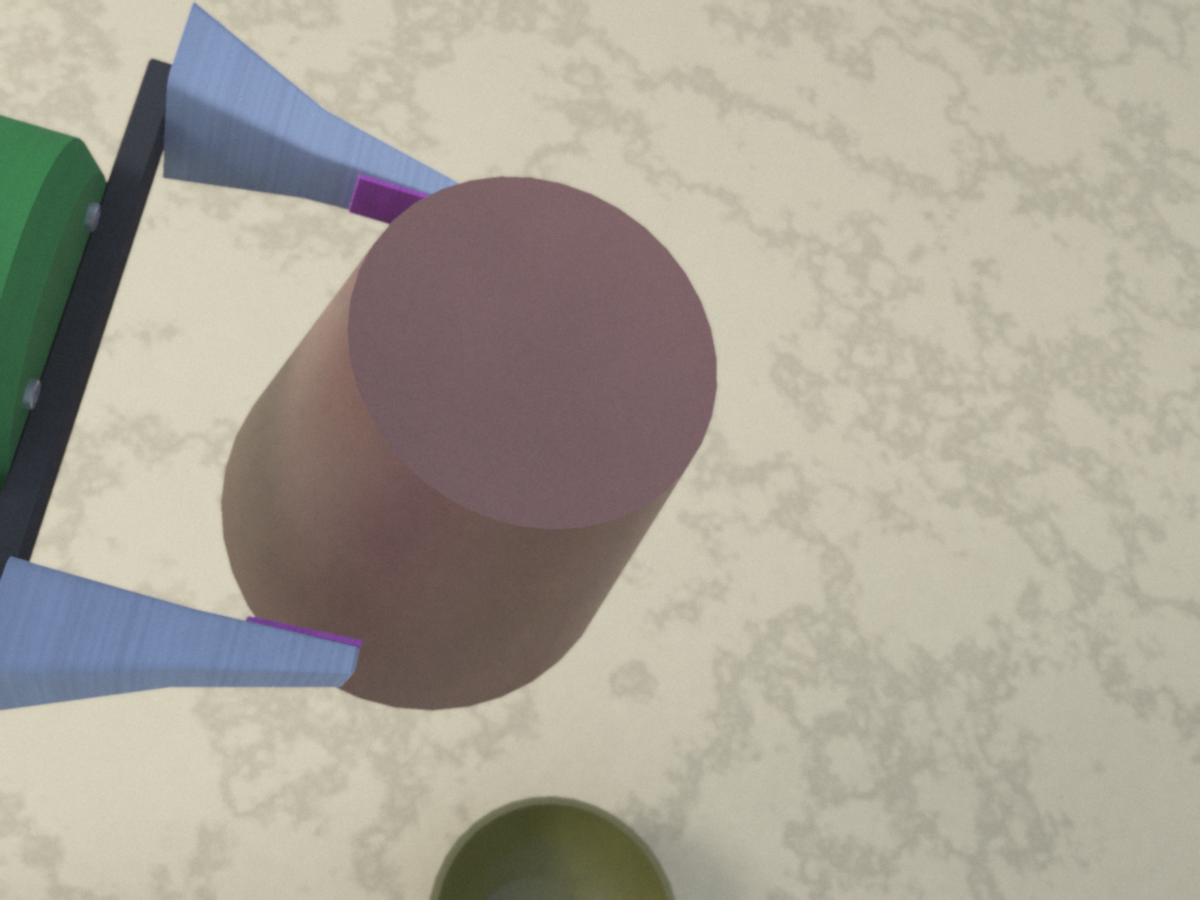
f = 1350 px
Estimate how far from the lens the cup at [472, 440] is.
(A) 8 inches
(B) 18 inches
A
Range to point [40, 294]?
(A) 8 inches
(B) 18 inches
(C) 4 inches
A
Checking: how far is point [689, 497] from my camera right now?
(A) 17 inches
(B) 25 inches
B
